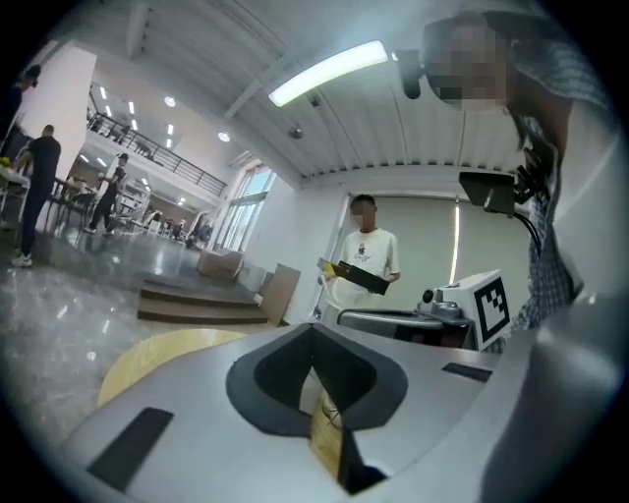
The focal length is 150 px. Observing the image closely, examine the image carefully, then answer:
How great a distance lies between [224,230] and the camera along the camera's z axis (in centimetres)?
468.9

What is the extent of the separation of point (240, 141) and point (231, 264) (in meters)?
2.37

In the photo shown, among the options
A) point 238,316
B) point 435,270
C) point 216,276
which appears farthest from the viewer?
point 216,276

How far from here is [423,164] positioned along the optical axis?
5.356 ft

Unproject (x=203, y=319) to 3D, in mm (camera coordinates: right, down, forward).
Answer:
(-1317, 819, 1488)

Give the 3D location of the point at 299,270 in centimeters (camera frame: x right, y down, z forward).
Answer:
(-22.3, 31.0, 251.8)

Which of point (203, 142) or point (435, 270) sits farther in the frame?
point (203, 142)

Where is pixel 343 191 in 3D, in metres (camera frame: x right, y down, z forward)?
(0.547, -1.084, 2.476)

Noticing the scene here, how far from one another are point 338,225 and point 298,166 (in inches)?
56.50

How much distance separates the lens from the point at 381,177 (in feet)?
6.71

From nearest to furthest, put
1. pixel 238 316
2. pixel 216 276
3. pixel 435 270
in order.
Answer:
1. pixel 435 270
2. pixel 238 316
3. pixel 216 276

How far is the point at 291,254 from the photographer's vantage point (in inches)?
106.77

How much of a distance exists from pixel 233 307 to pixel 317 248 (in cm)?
167.7

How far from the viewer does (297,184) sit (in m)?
2.89

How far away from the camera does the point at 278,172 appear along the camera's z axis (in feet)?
8.42

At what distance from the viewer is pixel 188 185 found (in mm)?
3745

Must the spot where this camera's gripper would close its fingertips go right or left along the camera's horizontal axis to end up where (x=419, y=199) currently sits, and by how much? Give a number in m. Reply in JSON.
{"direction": "right", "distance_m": 1.582}

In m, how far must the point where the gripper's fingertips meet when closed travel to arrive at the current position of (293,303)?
2.44

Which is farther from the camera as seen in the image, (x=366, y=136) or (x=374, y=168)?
(x=374, y=168)

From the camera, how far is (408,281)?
1.72 meters

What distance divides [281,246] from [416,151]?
2.70 metres

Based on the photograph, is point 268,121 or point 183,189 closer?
point 268,121

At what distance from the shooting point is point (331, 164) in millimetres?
2357

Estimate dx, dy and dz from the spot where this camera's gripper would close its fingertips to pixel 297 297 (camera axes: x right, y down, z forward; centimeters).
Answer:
(-25.7, 68.6, 228.7)

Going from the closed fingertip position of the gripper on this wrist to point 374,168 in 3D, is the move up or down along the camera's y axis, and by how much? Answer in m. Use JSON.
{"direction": "up", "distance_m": 1.399}

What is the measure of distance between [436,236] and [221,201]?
600.0 centimetres

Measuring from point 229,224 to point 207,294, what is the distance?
3.46 m
